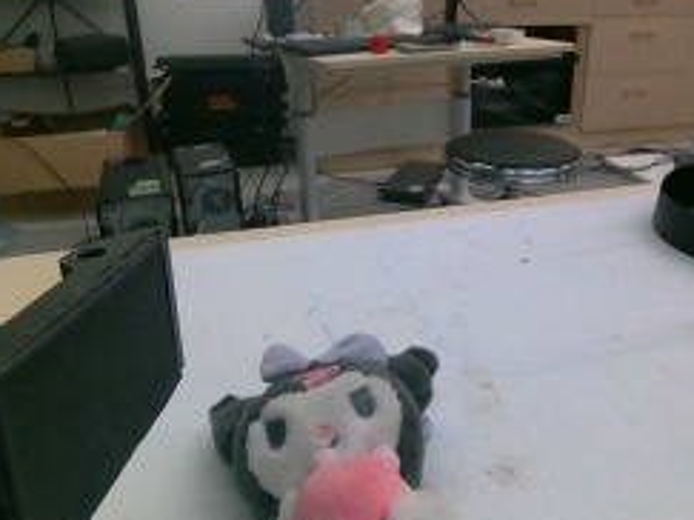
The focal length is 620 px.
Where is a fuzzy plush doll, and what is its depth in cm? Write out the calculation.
Pixel: (321, 441)
Endpoints: (236, 468), (423, 445)
Span in pixels = √((423 - 236)² + (468 - 445)²) = 188 px
Actual span ≈ 5.9 cm
Depth = focal length · actual span / span in pixels = 620 · 5.9 / 188 = 19.5 cm
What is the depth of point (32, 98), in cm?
272.2
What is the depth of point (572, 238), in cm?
45.4
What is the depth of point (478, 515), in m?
0.221
